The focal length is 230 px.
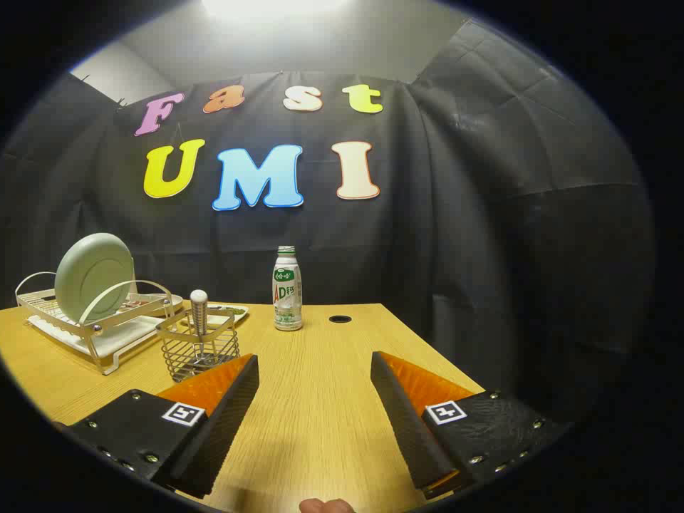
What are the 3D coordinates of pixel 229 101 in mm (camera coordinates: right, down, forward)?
(-508, -874, 782)

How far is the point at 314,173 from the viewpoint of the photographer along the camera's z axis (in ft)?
2.730

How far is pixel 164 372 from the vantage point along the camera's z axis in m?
0.217

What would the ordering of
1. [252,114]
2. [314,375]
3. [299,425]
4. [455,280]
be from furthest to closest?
1. [252,114]
2. [455,280]
3. [314,375]
4. [299,425]

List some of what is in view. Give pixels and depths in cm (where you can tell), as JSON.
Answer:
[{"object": "wire basket", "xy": [200, 353]}, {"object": "table", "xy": [313, 399], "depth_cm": 21.5}]

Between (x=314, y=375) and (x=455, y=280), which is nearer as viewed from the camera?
(x=314, y=375)

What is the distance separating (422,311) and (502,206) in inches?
20.32

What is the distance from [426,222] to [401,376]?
0.813 m

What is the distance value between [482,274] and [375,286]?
1.256 ft

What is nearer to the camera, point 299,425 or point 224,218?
point 299,425

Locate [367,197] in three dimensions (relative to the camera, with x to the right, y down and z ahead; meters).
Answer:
(0.098, -0.257, 0.852)

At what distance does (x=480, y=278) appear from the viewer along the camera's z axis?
2.140ft

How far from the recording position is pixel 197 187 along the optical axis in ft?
2.476

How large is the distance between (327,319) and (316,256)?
0.320 metres

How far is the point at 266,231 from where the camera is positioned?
0.798m

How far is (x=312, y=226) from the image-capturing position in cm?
82.2

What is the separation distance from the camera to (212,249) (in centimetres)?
75.9

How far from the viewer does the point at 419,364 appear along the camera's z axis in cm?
29.0
